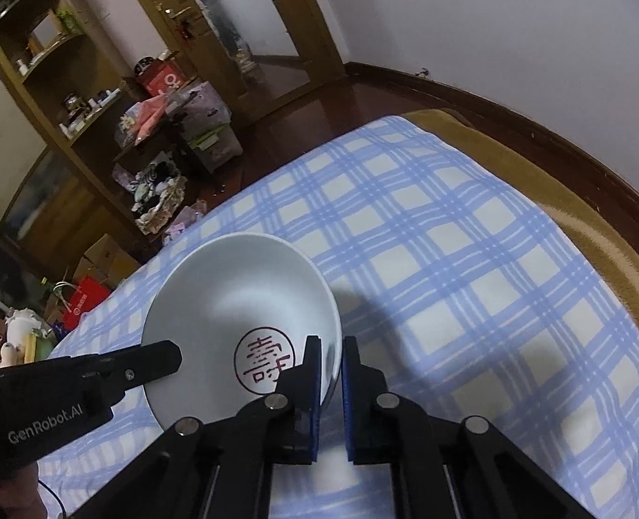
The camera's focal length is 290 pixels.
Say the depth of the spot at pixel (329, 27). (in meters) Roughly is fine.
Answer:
1.43
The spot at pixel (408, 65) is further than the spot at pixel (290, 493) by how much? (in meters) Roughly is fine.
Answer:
1.04
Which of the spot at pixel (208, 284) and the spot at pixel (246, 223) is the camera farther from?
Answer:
spot at pixel (246, 223)
